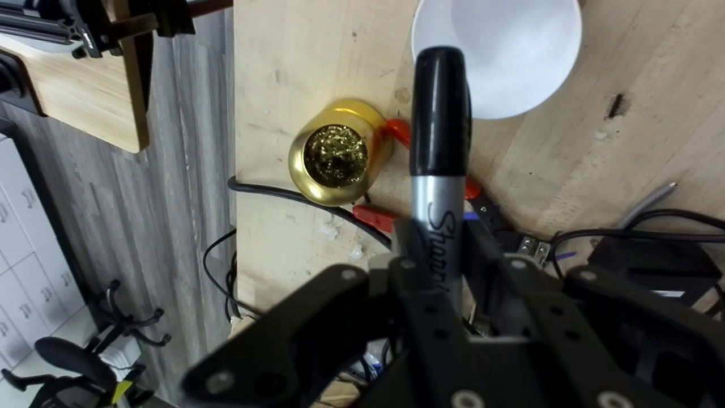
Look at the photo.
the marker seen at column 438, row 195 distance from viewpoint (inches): 6
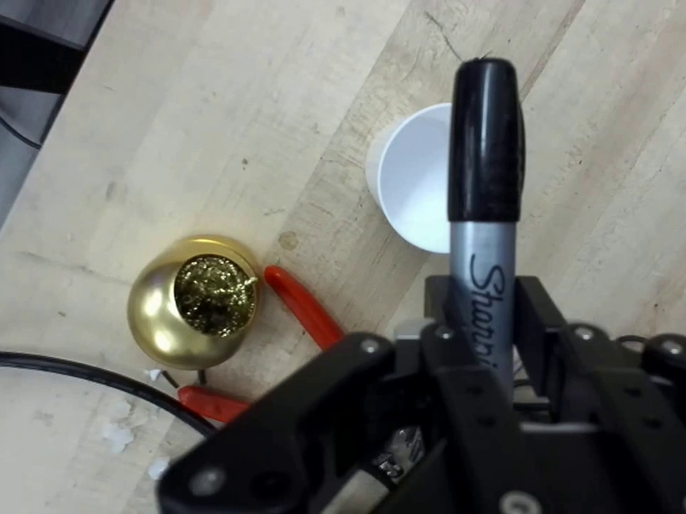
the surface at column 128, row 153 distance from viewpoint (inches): 12
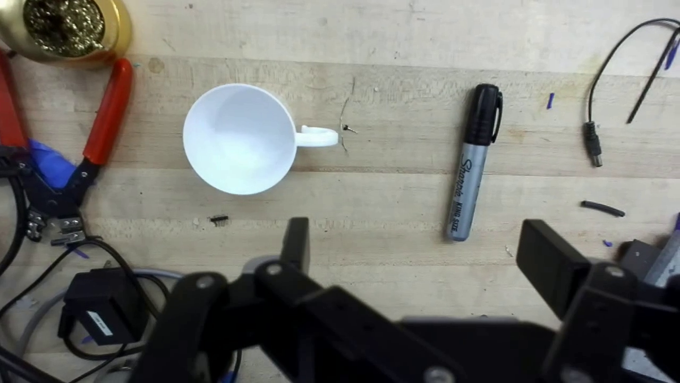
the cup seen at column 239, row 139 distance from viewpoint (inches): 13
